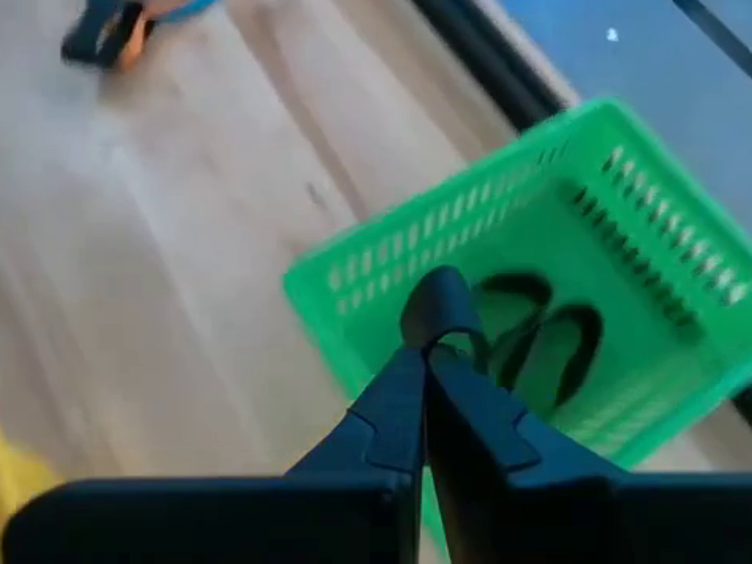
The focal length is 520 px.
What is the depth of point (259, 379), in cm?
21.5
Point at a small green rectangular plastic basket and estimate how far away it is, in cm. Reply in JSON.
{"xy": [654, 234], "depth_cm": 21.0}
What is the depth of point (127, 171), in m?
0.247
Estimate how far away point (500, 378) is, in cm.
20.9
